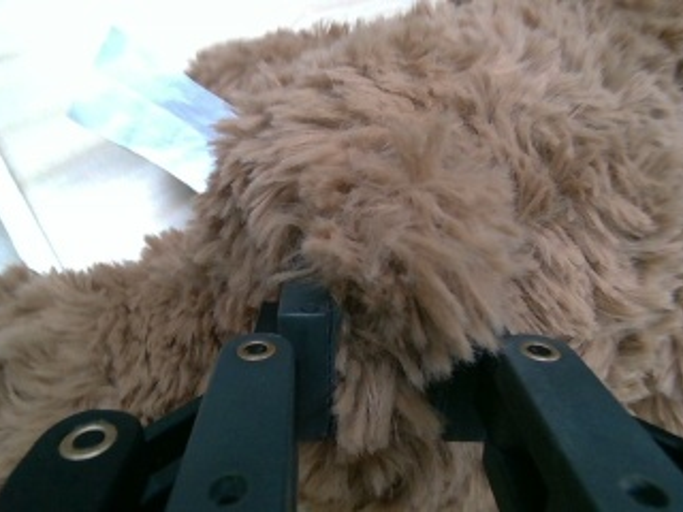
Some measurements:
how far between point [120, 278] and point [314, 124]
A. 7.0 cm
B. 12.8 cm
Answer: A
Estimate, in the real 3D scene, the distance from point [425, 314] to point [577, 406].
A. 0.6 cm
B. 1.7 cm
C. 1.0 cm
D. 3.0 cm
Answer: D
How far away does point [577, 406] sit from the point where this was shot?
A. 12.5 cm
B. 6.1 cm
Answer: B
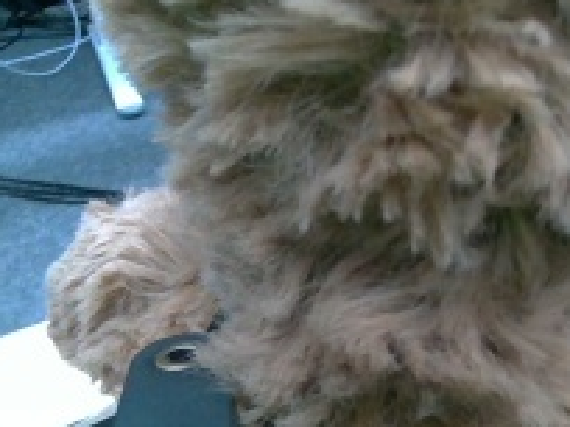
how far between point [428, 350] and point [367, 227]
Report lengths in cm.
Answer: 1.4 cm
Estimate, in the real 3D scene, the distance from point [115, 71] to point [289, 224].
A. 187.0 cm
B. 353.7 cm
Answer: A
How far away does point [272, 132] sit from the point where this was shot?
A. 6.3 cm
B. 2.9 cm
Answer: A
